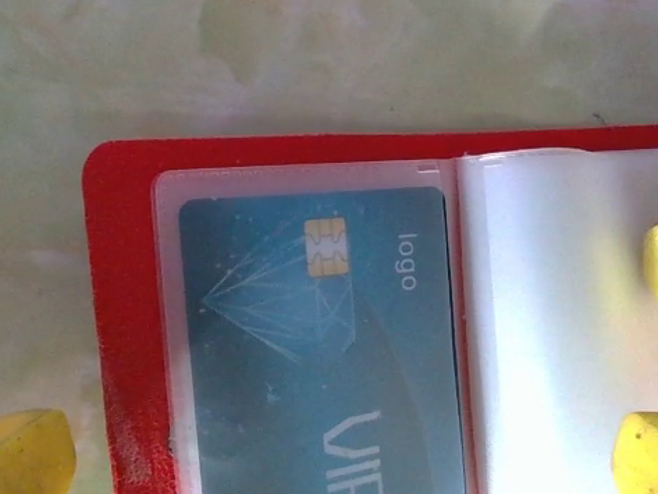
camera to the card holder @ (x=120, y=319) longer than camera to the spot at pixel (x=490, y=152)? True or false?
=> False
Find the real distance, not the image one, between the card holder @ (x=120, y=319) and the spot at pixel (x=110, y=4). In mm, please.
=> Around 62 mm
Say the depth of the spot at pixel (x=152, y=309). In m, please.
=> Around 0.10 m
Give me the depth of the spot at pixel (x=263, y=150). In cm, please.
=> Around 10 cm
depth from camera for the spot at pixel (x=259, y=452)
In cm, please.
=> Around 10 cm
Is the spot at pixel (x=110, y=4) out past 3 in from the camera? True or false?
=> True
